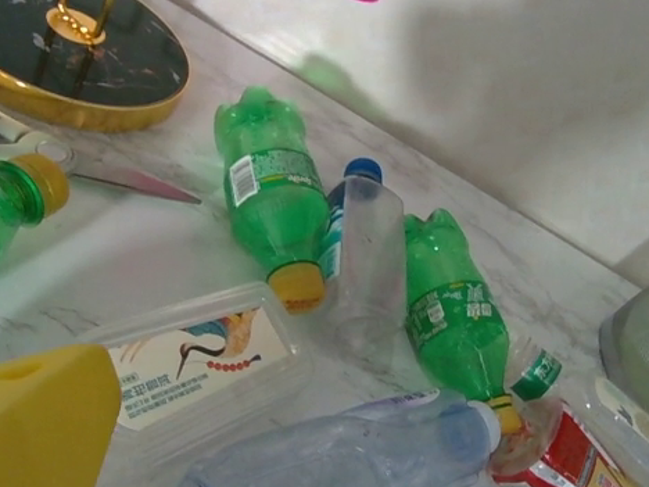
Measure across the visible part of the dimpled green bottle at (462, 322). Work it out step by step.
Real span ~ 6.0 cm
Opposite edges: (414, 345), (496, 308)
Span in pixels = sqrt((496 - 414)**2 + (345 - 308)**2) = 90 px
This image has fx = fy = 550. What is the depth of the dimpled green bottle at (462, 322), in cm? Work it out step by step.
Distance from the camera = focal length * real span / span in pixels = 550 * 6.0 / 90 = 36.7 cm
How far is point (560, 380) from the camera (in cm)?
38.7
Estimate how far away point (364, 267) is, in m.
0.323
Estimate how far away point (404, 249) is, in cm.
35.8
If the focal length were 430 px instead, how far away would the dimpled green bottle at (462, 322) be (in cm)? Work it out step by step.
Distance from the camera = focal length * real span / span in pixels = 430 * 6.0 / 90 = 28.7 cm
